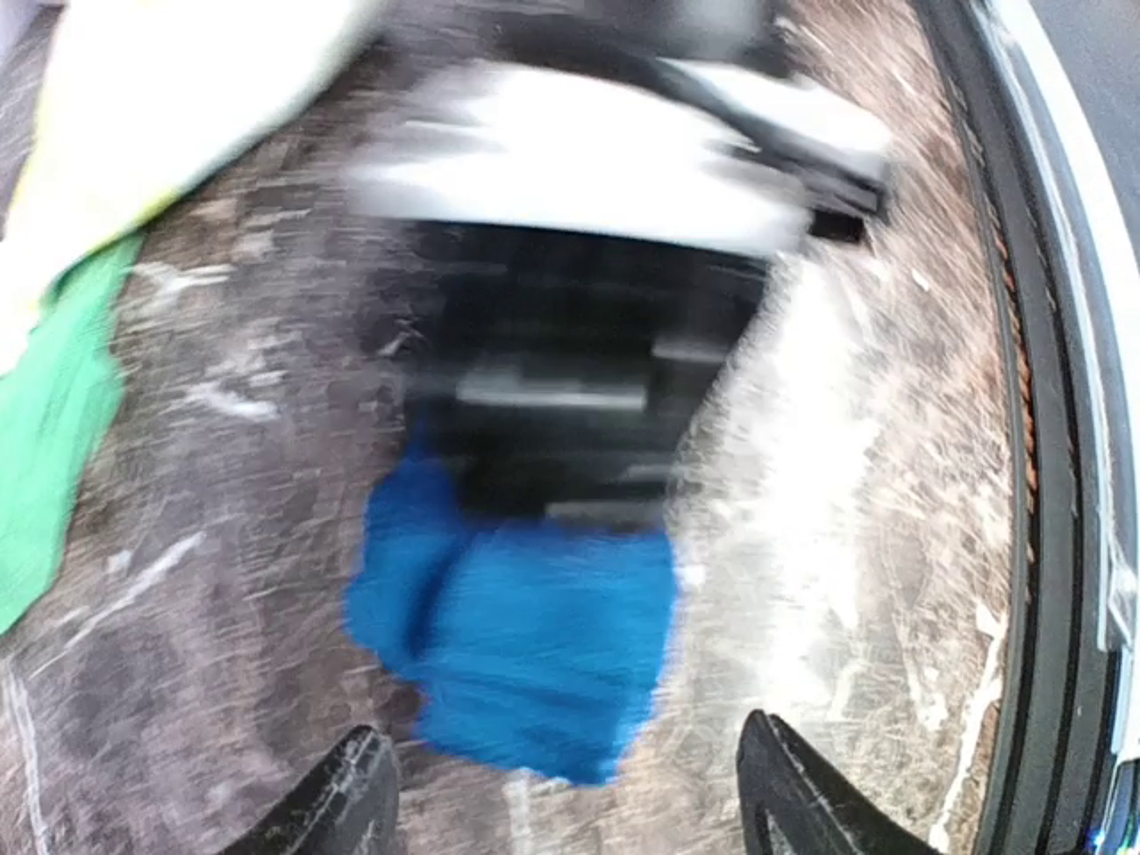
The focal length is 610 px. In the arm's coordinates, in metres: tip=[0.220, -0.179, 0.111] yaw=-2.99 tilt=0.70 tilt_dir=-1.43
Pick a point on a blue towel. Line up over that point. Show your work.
Blue towel: at (528, 627)
Going straight down, the gripper lands at: (568, 712)
Gap right in the image ≈ -0.009 m
Gap up in the image ≈ 0.021 m
Image right, in the arm's axes = (cos(yaw), sin(yaw)) = (cos(-2.99), sin(-2.99)) = (-0.989, -0.151)
Image up, in the arm's axes = (-sin(yaw), cos(yaw)) = (0.151, -0.989)
Move = gap right × image right + gap up × image up = -0.009 × (-0.989, -0.151) + 0.021 × (0.151, -0.989) = (0.012, -0.019) m
New position = tip + move = (0.220, -0.179) + (0.012, -0.019) = (0.232, -0.198) m
Length of the move = √(0.012² + (-0.019)²) = 0.022 m
Lined up to begin with (within 0.02 m)? 0.022 ≥ 0.02, so no
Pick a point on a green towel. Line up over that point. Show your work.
Green towel: at (61, 396)
Going straight down, the gripper lands at: (568, 712)
Gap right in the image ≈ -0.201 m
Gap up in the image ≈ 0.095 m
Image right, in the arm's axes = (cos(yaw), sin(yaw)) = (cos(-2.99), sin(-2.99)) = (-0.989, -0.151)
Image up, in the arm's axes = (-sin(yaw), cos(yaw)) = (0.151, -0.989)
Move = gap right × image right + gap up × image up = -0.201 × (-0.989, -0.151) + 0.095 × (0.151, -0.989) = (0.213, -0.064) m
New position = tip + move = (0.220, -0.179) + (0.213, -0.064) = (0.433, -0.243) m
Length of the move = √(0.213² + (-0.064)²) = 0.222 m
Lined up to begin with (within 0.02 m)? 0.222 ≥ 0.02, so no
